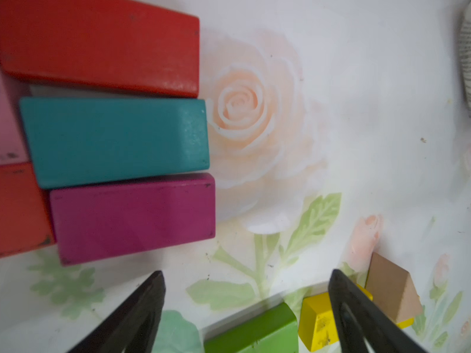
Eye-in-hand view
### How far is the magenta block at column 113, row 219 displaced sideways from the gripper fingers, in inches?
Left 2.2 in

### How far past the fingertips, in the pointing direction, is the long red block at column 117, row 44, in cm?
2.3 cm

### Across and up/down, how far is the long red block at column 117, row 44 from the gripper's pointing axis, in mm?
Left 49 mm, up 94 mm

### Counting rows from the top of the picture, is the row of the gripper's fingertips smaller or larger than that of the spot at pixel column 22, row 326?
Smaller

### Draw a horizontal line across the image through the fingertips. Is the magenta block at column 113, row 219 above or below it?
Above

